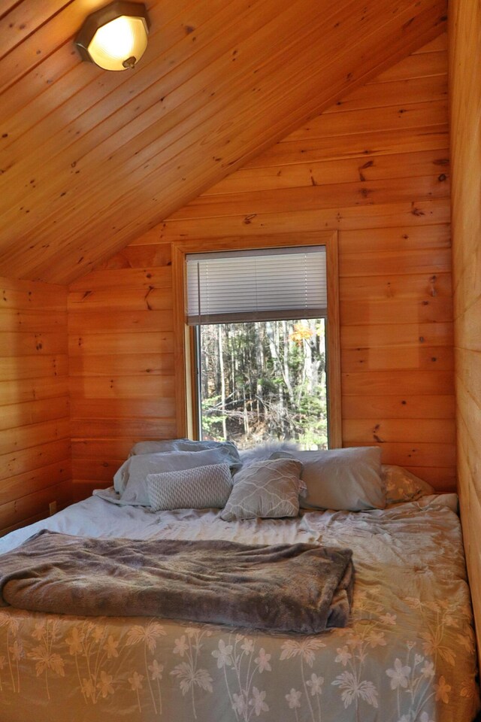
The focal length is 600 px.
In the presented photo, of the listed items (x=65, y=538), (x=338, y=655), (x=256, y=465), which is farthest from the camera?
(x=256, y=465)

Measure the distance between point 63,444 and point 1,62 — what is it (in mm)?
2391

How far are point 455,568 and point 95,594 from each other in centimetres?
127

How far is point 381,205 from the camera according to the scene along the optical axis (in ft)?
11.0

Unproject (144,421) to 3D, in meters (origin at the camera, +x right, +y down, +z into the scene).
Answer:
(-0.59, 0.37, 3.69)

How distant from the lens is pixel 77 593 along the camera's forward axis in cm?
194

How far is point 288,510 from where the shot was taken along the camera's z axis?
286 cm

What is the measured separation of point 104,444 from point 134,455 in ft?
1.38

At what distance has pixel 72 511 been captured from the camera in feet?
9.79

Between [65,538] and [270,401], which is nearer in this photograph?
[65,538]

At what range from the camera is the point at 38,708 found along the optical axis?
1833 millimetres

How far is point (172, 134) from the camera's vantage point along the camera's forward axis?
2.78 metres

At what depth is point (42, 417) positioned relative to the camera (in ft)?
11.4

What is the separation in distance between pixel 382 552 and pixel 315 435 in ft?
3.99

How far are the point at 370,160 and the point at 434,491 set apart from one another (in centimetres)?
186

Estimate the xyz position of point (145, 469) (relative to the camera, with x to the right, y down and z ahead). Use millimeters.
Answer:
(-515, 589, 3244)

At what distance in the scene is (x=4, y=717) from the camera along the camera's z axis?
1.87 metres

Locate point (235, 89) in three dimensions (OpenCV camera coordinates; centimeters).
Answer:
(-2, -121, 268)

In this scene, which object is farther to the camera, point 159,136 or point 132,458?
point 132,458

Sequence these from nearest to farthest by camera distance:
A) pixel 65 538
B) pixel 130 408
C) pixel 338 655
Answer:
pixel 338 655 → pixel 65 538 → pixel 130 408

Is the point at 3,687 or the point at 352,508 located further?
the point at 352,508

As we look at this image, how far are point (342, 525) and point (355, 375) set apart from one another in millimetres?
959

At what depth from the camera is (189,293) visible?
143 inches
